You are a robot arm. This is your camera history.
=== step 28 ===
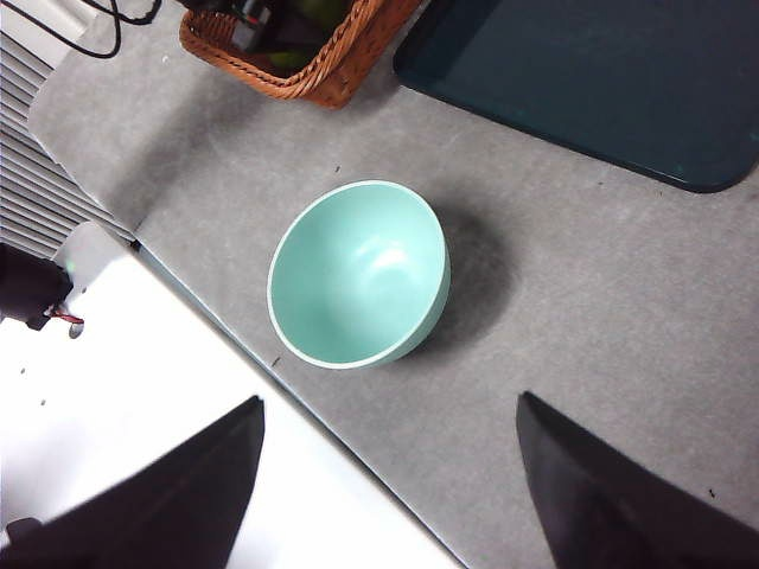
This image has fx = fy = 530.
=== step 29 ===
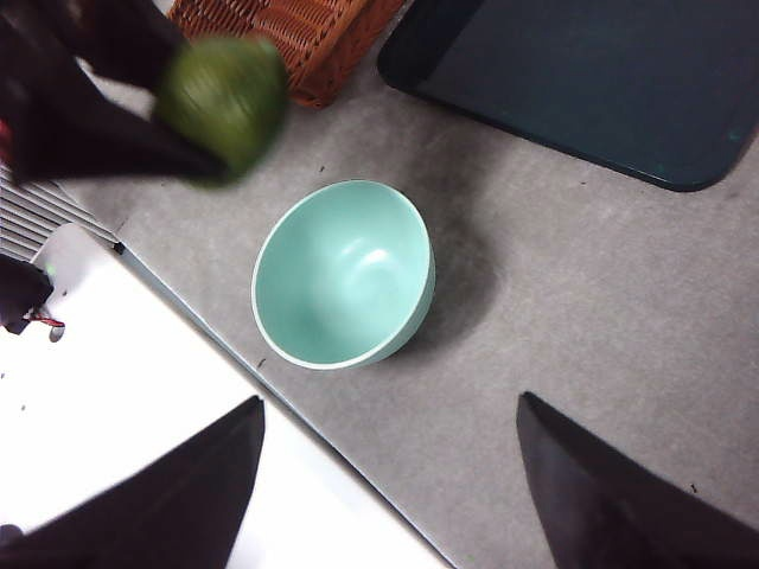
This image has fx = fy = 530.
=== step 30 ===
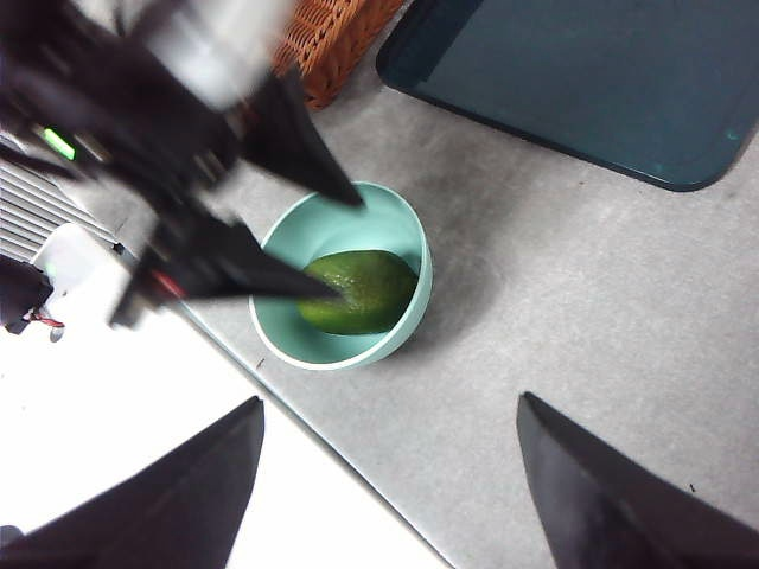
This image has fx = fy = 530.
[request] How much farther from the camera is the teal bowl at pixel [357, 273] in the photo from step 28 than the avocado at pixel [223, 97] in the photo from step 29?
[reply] 7.3 in
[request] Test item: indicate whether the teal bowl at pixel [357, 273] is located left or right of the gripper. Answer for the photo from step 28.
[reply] left
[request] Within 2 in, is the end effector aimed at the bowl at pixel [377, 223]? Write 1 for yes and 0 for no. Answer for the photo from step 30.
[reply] 1
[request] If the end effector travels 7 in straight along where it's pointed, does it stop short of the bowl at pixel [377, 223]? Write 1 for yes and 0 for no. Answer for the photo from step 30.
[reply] 1
